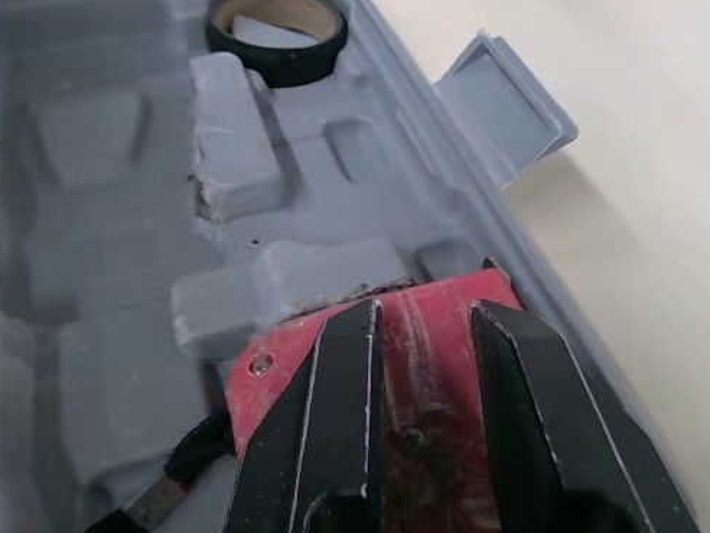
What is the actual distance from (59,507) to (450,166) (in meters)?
0.11

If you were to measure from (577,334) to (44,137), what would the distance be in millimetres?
141

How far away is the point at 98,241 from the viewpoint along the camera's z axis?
13.6 centimetres

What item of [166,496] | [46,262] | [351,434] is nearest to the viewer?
[351,434]

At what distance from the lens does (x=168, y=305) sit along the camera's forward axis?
124 mm

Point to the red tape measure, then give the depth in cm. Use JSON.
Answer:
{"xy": [416, 332], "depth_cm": 10.0}

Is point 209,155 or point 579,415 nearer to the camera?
point 579,415

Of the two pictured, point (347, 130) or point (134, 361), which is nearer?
point (134, 361)

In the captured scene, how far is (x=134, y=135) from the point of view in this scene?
156mm

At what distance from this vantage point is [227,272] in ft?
0.40

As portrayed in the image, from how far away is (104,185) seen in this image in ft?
0.48

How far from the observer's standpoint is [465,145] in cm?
13.6

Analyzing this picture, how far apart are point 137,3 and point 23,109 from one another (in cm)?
4.7

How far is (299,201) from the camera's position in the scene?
0.468 feet

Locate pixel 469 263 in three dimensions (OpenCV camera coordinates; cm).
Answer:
(2.6, -0.1, 13.0)

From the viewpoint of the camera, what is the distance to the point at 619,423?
2.48 inches

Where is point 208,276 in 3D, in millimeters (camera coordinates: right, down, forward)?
(-31, 2, 121)

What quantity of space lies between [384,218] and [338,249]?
0.02 metres
